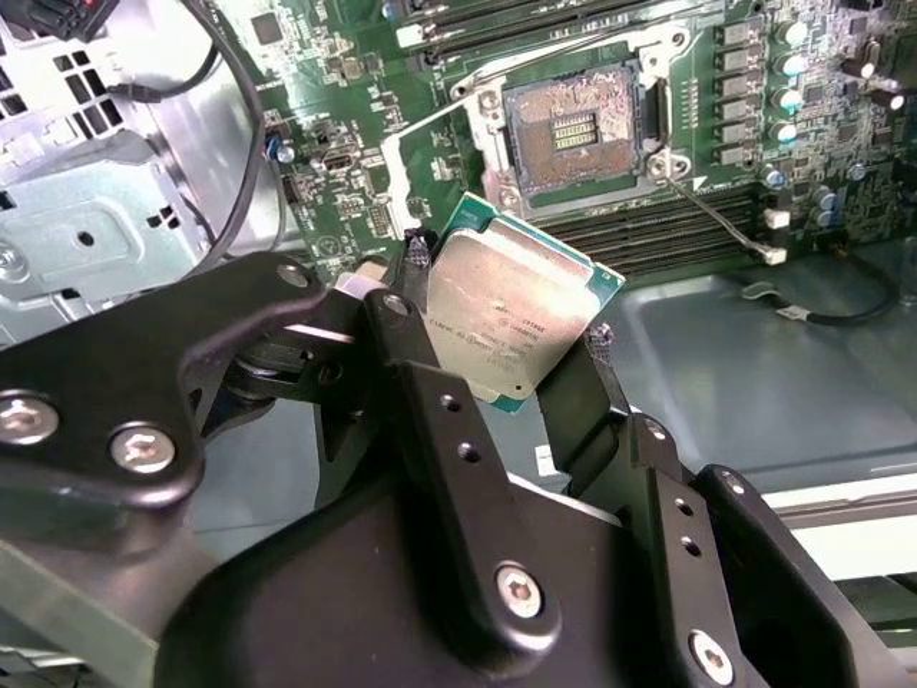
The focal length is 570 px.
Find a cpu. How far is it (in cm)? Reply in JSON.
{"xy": [523, 294], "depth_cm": 14.4}
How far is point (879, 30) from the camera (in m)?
0.234
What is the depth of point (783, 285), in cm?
28.4
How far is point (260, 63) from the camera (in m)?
0.246
